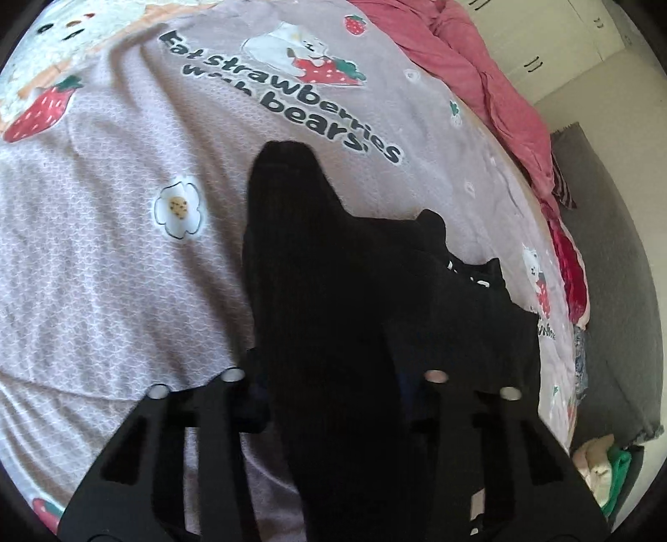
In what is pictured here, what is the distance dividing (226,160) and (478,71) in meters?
0.960

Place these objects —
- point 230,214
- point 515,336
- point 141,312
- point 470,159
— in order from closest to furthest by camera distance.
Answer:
point 141,312, point 230,214, point 515,336, point 470,159

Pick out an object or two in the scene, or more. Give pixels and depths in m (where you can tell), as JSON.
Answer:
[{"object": "grey mat", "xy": [605, 292]}, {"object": "strawberry-print bedsheet", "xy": [125, 271], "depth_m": 0.087}, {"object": "small black garment", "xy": [334, 271], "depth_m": 0.118}]

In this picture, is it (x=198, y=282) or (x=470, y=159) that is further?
(x=470, y=159)

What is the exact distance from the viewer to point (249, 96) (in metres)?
0.156

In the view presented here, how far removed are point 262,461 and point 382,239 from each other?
0.149 meters

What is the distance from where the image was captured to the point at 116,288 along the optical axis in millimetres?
83

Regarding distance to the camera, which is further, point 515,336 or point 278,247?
point 515,336

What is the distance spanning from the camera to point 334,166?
0.181 metres

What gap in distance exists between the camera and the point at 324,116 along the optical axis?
0.628 ft

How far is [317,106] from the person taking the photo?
19.1 cm

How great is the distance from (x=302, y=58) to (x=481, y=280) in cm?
30.2

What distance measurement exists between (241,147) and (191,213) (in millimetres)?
61

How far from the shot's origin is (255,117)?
0.155 metres

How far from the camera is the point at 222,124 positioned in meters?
0.139

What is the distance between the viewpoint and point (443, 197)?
0.257 meters

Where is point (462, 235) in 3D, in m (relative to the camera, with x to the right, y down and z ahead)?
(0.146, -0.034, 0.261)

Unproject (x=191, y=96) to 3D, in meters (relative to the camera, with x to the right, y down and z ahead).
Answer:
(-0.100, -0.120, 0.131)
